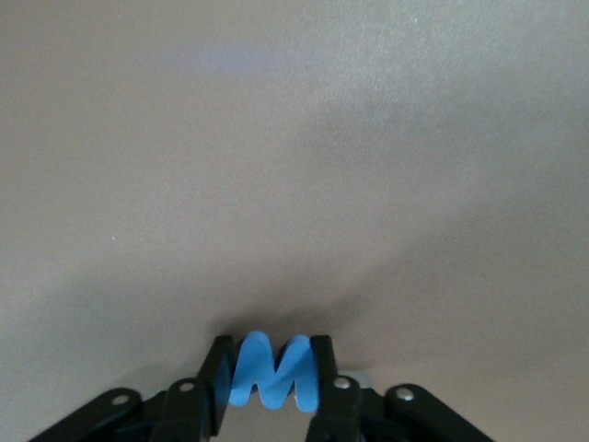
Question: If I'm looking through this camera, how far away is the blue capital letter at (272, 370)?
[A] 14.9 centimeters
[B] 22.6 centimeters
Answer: A

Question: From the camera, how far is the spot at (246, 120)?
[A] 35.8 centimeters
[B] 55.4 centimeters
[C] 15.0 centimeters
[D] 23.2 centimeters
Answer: C

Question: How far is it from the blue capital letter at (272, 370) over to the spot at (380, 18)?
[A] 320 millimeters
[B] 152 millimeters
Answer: B

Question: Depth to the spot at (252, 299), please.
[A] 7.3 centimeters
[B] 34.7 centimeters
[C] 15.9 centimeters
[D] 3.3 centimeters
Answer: C

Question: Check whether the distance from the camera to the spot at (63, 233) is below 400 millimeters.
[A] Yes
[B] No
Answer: A

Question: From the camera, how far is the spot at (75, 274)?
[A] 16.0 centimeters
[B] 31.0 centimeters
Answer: A

